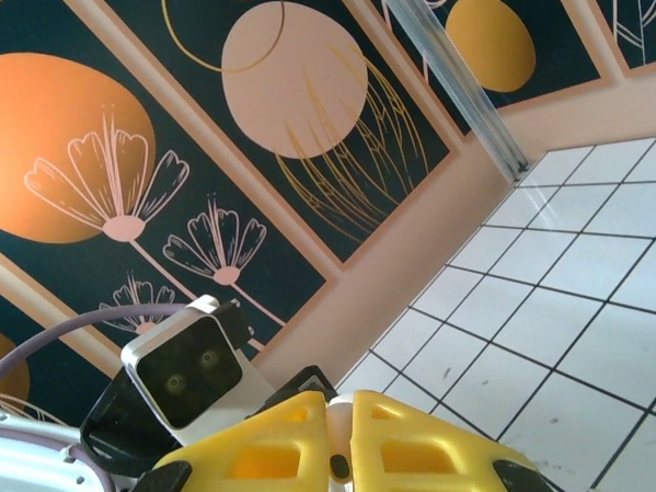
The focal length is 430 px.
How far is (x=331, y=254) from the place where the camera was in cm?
77.3

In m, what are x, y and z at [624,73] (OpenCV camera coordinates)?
(0.415, -0.240, 0.602)

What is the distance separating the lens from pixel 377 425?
7.3cm

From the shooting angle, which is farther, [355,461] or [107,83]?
[107,83]

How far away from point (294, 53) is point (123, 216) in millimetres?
381

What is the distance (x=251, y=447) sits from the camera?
0.228 ft

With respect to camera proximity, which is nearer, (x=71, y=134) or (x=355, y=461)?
(x=355, y=461)

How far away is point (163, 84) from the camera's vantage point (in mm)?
656

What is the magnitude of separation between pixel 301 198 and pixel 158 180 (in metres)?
0.231

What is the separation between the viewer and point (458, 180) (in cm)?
85.4

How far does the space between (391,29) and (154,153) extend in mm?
467

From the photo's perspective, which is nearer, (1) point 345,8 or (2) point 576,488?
(2) point 576,488

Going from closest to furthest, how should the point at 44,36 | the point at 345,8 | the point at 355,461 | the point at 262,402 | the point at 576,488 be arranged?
the point at 355,461 → the point at 262,402 → the point at 576,488 → the point at 44,36 → the point at 345,8

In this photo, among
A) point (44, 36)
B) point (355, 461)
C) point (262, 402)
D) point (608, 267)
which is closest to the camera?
point (355, 461)

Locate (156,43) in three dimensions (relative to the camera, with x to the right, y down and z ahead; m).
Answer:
(-0.256, -0.301, 0.648)

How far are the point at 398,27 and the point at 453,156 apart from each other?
25.6cm

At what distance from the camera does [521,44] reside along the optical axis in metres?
0.687

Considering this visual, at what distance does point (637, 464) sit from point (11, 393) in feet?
2.497

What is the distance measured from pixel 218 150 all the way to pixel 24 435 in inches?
18.64

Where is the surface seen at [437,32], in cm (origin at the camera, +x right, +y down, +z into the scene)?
(19.7, -38.4, 78.1)

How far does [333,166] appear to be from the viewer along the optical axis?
0.764 metres

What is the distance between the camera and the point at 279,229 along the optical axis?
2.424ft

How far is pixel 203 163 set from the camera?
68.6cm
